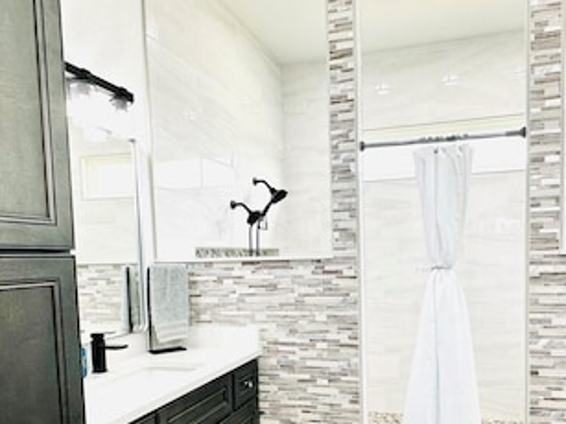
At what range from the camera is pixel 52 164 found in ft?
4.29

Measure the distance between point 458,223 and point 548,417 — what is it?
0.92 meters

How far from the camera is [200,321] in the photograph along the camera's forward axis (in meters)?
2.47

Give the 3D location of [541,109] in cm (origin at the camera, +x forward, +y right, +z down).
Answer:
(203, 102, -39)

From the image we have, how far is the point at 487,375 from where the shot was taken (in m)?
3.47

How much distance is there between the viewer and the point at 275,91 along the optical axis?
4.03 meters

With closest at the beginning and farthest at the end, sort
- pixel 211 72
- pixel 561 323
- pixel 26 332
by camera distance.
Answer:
pixel 26 332, pixel 561 323, pixel 211 72

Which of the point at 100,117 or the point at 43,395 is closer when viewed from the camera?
the point at 43,395

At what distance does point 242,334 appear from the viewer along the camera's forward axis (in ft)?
7.86

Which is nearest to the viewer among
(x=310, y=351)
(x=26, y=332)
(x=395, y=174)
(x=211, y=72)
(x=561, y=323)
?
(x=26, y=332)

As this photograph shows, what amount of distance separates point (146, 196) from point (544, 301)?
5.96 ft

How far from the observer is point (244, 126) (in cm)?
353

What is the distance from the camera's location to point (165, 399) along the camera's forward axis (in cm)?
160

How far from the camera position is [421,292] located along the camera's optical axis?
3.64m

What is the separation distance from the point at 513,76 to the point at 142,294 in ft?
9.16

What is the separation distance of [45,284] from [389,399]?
3064mm

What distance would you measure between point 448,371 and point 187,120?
1.85m

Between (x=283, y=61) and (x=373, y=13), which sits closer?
(x=373, y=13)

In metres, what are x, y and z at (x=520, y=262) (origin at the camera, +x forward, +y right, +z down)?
(3.45, 1.66, 0.36)

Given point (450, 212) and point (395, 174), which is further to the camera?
point (395, 174)

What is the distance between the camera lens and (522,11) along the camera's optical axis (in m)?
3.29

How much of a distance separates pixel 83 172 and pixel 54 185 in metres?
0.88

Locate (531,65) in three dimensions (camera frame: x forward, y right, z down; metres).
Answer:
(2.06, 0.98, -0.56)
